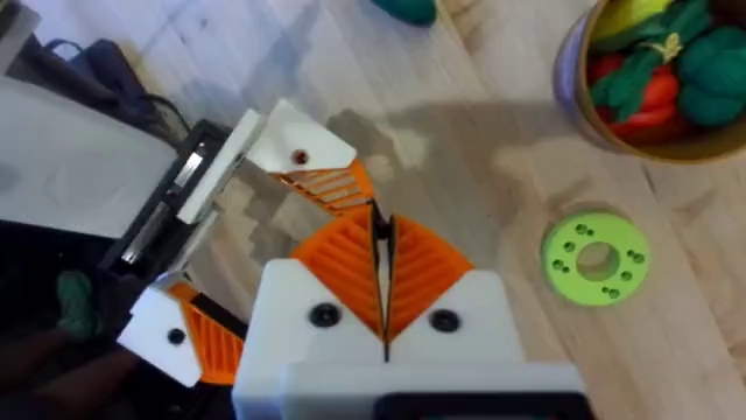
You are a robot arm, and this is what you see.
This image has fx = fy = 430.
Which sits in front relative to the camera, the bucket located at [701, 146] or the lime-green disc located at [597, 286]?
the bucket
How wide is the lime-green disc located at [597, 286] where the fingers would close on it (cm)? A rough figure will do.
9 cm
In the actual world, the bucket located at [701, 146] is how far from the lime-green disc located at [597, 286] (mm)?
148 mm
